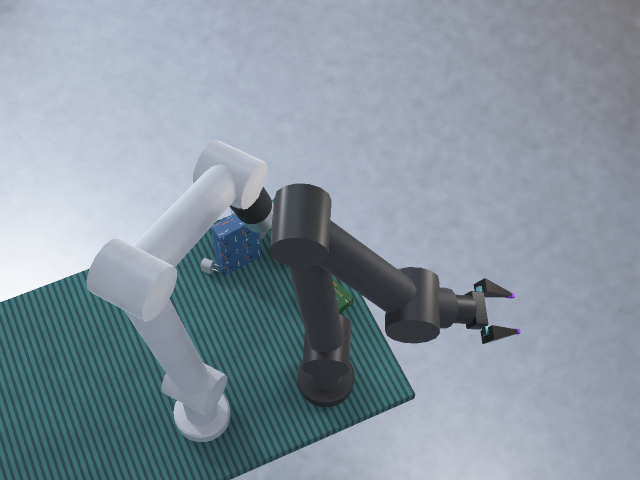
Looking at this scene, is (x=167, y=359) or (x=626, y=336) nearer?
(x=167, y=359)

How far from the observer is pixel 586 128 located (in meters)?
3.484

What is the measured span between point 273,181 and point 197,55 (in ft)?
2.084

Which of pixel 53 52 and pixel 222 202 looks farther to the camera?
pixel 53 52

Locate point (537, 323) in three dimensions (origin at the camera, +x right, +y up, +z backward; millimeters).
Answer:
(686, -263, -3090)

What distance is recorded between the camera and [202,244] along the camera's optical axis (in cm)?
228.4

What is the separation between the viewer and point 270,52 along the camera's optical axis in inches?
143.70

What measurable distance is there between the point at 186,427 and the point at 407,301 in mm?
634

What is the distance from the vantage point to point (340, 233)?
157.0cm

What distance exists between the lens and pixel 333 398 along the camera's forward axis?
2.056 metres

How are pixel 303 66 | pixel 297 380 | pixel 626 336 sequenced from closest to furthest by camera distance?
pixel 297 380
pixel 626 336
pixel 303 66

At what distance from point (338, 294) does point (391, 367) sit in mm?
202

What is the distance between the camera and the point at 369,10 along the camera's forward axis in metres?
3.763

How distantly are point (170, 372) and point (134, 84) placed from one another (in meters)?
2.038

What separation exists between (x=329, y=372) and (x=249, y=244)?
1.304 feet

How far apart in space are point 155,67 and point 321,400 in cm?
193.0

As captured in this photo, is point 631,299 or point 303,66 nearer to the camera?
point 631,299

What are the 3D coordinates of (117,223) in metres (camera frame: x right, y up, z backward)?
(-0.675, 0.055, -3.262)

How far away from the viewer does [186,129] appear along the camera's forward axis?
11.365 feet

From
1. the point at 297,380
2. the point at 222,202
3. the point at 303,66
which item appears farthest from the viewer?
the point at 303,66

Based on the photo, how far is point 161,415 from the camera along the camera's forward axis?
2.070 m

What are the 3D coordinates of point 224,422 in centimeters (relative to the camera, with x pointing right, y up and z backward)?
(-19.8, -37.8, -202.8)

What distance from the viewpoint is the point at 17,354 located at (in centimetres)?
213.8
